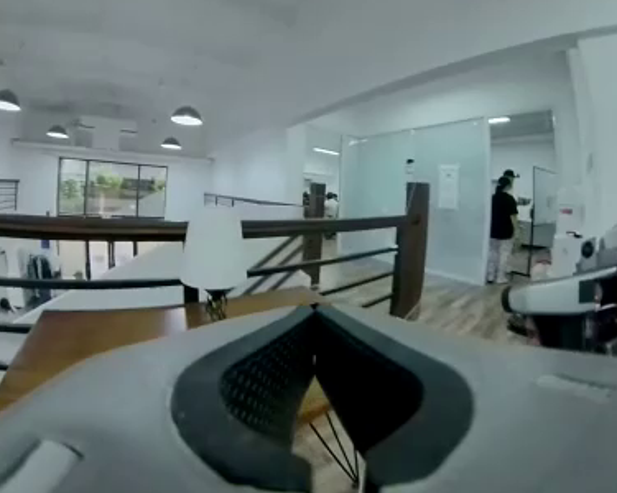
Prompt: how much deeper in the frame is the spot at pixel (x=196, y=48) than the spot at pixel (x=366, y=87)
Report lengths in m.
Response: 1.25 metres

Prompt: Ranking the spot at pixel (x=469, y=198) and the spot at pixel (x=509, y=9) by distance from the camera, which comes out farther?
Response: the spot at pixel (x=469, y=198)

Prompt: In this picture, how far from the camera is the spot at pixel (x=150, y=122), in m?
Response: 5.38 metres

